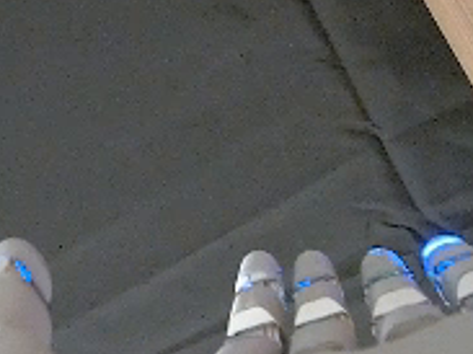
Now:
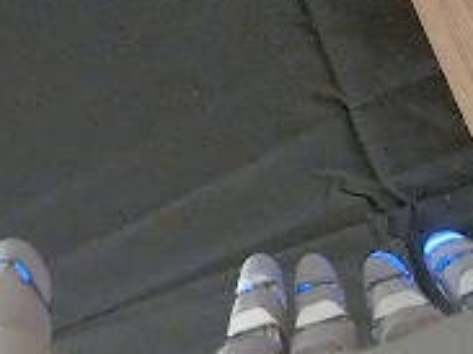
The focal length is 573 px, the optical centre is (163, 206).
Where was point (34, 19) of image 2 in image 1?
[56, 71]
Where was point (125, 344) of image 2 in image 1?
out of view
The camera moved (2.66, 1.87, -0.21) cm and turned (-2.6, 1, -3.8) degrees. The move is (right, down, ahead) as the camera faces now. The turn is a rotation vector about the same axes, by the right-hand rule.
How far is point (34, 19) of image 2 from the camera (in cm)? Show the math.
Match in image 1: (56, 71)
Lens distortion: small, but non-square pixels can throw off triangulation
Depth ~ 80.9 cm
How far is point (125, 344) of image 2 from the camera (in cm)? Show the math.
Match in image 1: out of view, so can't triangulate
Depth ~ 63.3 cm
